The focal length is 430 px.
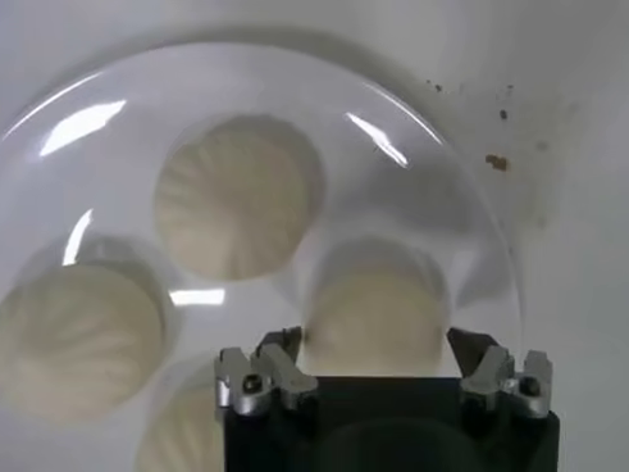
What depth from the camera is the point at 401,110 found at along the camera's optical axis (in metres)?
0.226

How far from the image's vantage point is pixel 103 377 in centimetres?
21.1

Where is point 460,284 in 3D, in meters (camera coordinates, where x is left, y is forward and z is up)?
(-0.086, 0.241, -0.028)

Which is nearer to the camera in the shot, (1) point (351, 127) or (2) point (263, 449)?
(2) point (263, 449)

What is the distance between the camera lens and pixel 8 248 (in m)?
0.238

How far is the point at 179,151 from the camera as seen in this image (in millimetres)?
228

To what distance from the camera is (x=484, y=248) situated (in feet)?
0.766

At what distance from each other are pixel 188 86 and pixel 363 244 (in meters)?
0.127

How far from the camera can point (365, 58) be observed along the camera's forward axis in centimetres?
25.2

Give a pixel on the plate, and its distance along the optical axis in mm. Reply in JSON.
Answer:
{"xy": [456, 218], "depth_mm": 235}

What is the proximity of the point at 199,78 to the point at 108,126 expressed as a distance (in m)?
0.054

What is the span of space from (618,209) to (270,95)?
0.742ft

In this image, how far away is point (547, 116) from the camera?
252mm

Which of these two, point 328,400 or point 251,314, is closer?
point 328,400

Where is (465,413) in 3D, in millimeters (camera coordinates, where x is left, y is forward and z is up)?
(-52, 140, -61)

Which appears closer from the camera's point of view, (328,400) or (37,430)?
(328,400)

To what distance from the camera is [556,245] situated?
0.254 m

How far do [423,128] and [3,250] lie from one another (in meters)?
0.231
